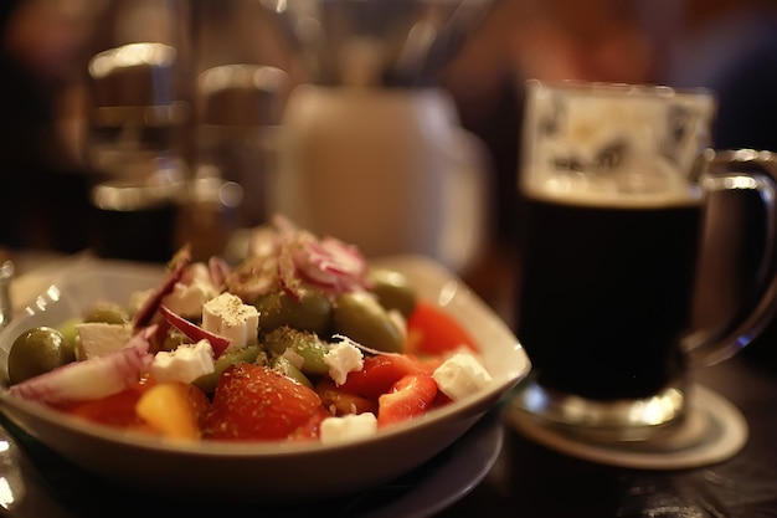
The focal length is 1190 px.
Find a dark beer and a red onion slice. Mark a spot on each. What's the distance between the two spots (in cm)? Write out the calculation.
Dark beer: at (607, 295), depth ≈ 54.5 cm
Red onion slice: at (91, 374), depth ≈ 41.6 cm
Difference in the image plane ≈ 20.5 cm
Depth difference = 54.5 − 41.6 = 12.9 cm
Distance = √(difference in the image plane² + depth difference²) = √(20.5² + 12.9²) = 24.2 cm
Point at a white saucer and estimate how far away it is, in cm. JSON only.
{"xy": [660, 452], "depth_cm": 52.0}
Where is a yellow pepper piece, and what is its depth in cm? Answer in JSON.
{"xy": [169, 410], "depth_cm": 40.3}
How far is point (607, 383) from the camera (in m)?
0.546
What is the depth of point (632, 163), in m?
0.555
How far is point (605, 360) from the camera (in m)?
0.545
